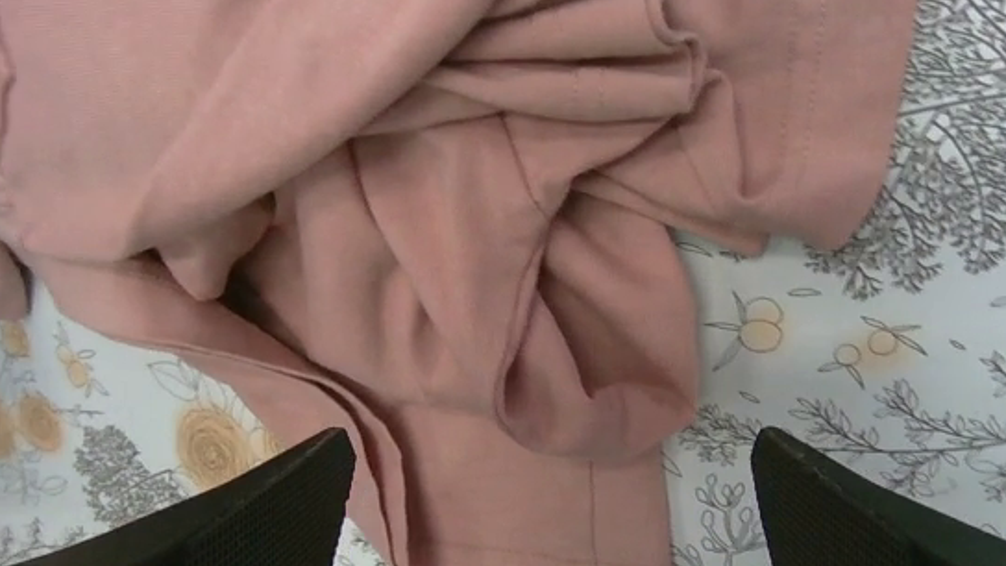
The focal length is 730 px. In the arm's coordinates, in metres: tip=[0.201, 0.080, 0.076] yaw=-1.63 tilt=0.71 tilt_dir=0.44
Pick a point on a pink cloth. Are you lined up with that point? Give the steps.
Pink cloth: at (357, 154)
Spot straight below the gripper: (619, 379)
Error right in the image ≈ -0.066 m
Error up in the image ≈ 0.057 m
Image right, in the arm's axes = (cos(yaw), sin(yaw)) = (cos(-1.63), sin(-1.63)) = (-0.059, -0.998)
Image up, in the arm's axes = (-sin(yaw), cos(yaw)) = (0.998, -0.059)
Move = error right × image right + error up × image up = -0.066 × (-0.059, -0.998) + 0.057 × (0.998, -0.059) = (0.061, 0.063) m
New position = tip + move = (0.201, 0.080) + (0.061, 0.063) = (0.262, 0.143) m
Distance to move = √(0.061² + 0.063²) = 0.088 m
Lined up (within 0.02 m)? 0.088 ≥ 0.02, so no
